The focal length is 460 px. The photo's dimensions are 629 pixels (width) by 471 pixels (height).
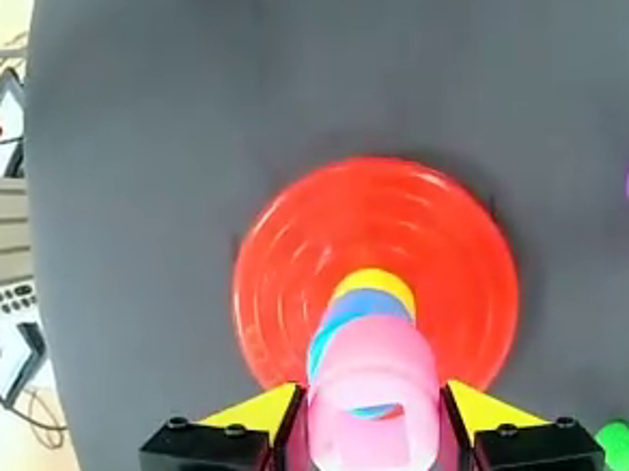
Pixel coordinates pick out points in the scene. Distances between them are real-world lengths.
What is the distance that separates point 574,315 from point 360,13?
9.33 inches

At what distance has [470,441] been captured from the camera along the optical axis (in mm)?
95

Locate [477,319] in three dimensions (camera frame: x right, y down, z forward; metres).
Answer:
(0.090, 0.048, 0.242)

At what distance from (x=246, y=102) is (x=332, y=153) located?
67mm

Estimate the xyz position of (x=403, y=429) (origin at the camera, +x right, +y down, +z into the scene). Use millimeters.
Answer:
(24, 55, 120)

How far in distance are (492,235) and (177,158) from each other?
206 millimetres

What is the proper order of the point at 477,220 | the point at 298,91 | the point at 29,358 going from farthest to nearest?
1. the point at 29,358
2. the point at 298,91
3. the point at 477,220

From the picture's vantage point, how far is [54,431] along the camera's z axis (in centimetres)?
127.5

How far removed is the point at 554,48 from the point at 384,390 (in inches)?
9.49

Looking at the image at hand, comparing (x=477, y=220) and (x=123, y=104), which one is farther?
(x=123, y=104)

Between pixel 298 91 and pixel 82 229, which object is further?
pixel 82 229

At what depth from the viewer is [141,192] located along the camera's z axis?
0.305 m

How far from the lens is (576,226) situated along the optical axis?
0.248 meters

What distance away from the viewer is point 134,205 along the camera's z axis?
307 mm

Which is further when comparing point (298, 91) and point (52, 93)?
point (52, 93)

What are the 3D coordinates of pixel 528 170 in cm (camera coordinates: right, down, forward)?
(12.8, -3.9, 25.2)

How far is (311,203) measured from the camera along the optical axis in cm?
25.2

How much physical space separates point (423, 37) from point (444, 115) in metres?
0.052

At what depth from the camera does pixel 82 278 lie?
32.1 cm

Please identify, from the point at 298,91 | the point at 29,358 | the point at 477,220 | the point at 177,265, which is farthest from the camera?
the point at 29,358

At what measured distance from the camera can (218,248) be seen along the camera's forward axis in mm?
295

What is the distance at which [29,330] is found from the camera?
0.824m

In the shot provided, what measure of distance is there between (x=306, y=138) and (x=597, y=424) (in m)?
0.278
